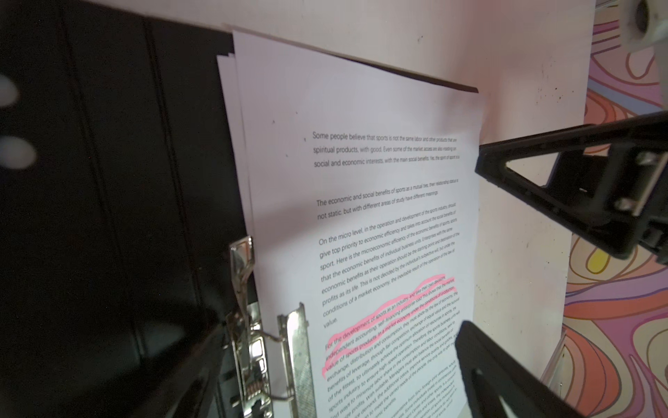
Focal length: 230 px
What's the camera's distance to the metal spine clip at pixel [253, 344]?
Answer: ~10.8 centimetres
Estimate the camera's range to pixel [198, 222].
Answer: ~9.1 centimetres
Tell me how far into the scene pixel [394, 182] sits, measured from the camera.
Answer: ~15.6 centimetres
Is it pixel [354, 348] or pixel [526, 298] that's farther from the camera?
Answer: Pixel [526, 298]
Which one is closer to the lens, pixel [557, 142] or pixel [217, 98], in this image?
Answer: Pixel [217, 98]
Compute the norm of the vector from the metal spine clip at pixel [253, 344] to pixel [394, 182].
Answer: ~11.7 centimetres
What's the camera's distance to pixel [251, 325]?
Answer: ~10.8 centimetres
Tell me how far it is between pixel [217, 98] and pixel [251, 325].
Answer: ~9.3 centimetres
